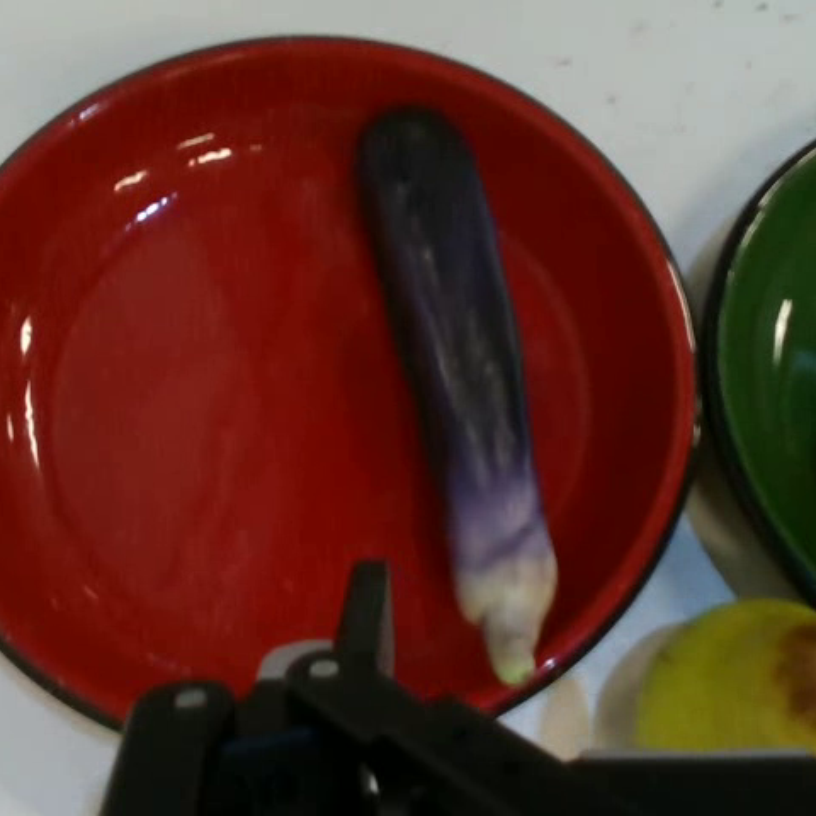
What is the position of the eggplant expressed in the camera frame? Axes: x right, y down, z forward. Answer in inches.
[0.0, -2.5, 13.0]
